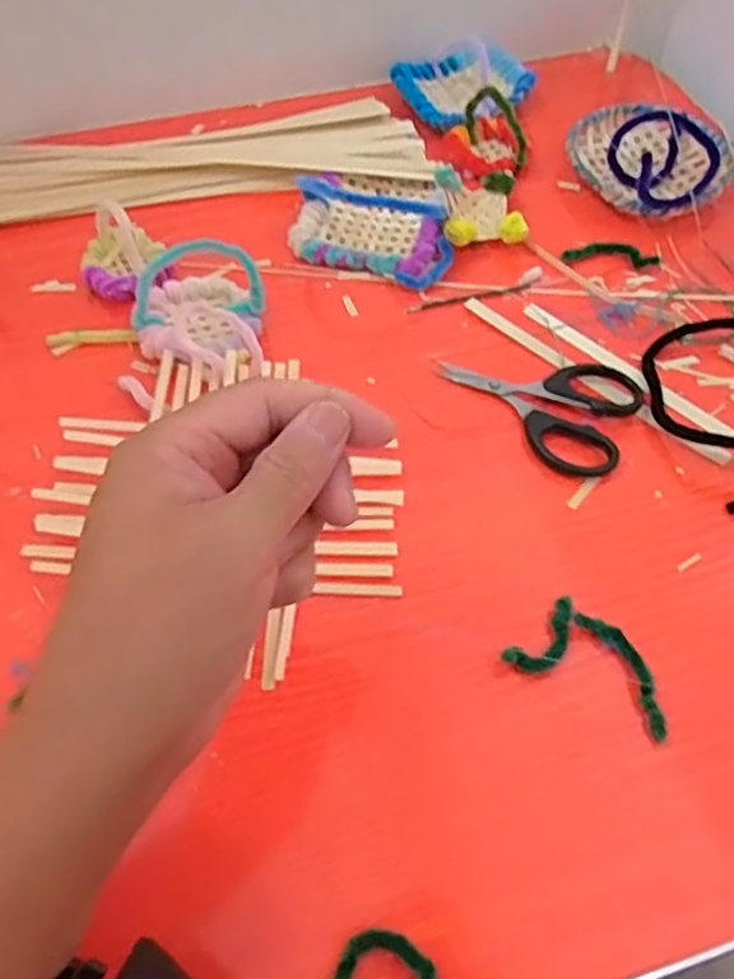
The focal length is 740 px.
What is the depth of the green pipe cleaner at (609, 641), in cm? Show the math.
Edges: (502, 651), (667, 736)
Actual span across the line of sight ≈ 8.2 cm
Span in pixels = √((667 - 502)² + (736 - 651)²) = 186 px
Distance = focal length × actual span / span in pixels = 740 × 8.2 / 186 = 32.6 cm
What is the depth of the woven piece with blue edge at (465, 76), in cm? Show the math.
Edges: (405, 103), (521, 62)
Actual span across the line of sight ≈ 9.3 cm
Span in pixels = √((521 - 405)² + (103 - 62)²) = 123 px
Distance = focal length × actual span / span in pixels = 740 × 9.3 / 123 = 56.0 cm
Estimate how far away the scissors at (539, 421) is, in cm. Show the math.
Edges: (448, 381), (634, 382)
Actual span across the line of sight ≈ 10.2 cm
Span in pixels = √((634 - 448)² + (382 - 381)²) = 186 px
Distance = focal length × actual span / span in pixels = 740 × 10.2 / 186 = 40.6 cm
